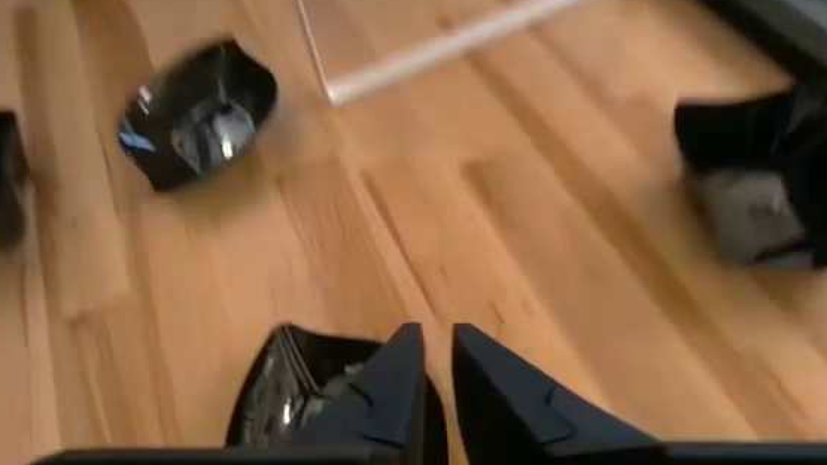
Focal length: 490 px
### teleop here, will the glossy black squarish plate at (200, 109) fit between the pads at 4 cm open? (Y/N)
N

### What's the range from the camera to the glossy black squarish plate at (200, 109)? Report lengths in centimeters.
27.2 cm

